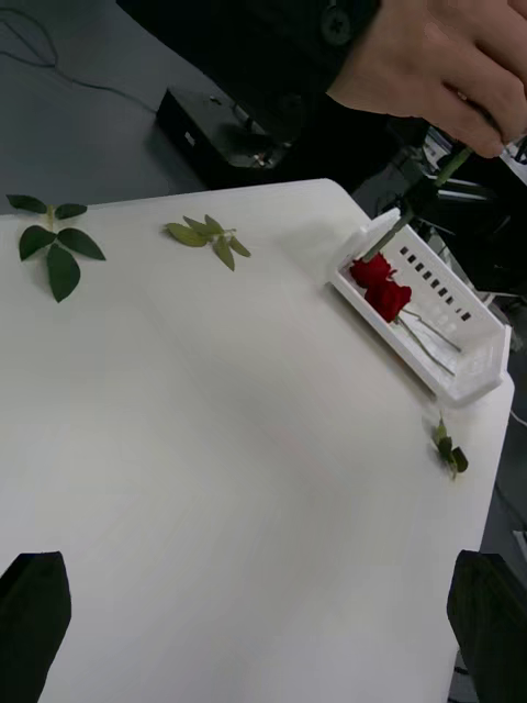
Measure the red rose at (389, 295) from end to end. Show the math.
True size ≈ 6.2 cm
Edge pixels: (375, 309), (400, 285)
Size in the image = √((400 - 375)² + (309 - 285)²) = 35 px
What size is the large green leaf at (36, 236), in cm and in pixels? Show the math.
True size ≈ 3.9 cm
Edge pixels: (19, 248), (47, 230)
Size in the image = √((47 - 19)² + (248 - 230)²) = 33 px
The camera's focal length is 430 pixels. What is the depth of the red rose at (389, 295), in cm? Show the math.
Depth = focal length × true size / size in the image = 430 × 6.2 / 35 = 76.2 cm
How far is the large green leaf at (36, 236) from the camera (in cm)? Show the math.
Depth = focal length × true size / size in the image = 430 × 3.9 / 33 = 50.8 cm
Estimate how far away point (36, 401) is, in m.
0.40
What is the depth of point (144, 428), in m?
0.44
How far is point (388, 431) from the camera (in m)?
0.67
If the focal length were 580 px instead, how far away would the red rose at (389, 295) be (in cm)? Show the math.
Depth = focal length × true size / size in the image = 580 × 6.2 / 35 = 102.7 cm
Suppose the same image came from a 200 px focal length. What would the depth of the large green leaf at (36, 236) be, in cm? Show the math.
Depth = focal length × true size / size in the image = 200 × 3.9 / 33 = 23.6 cm
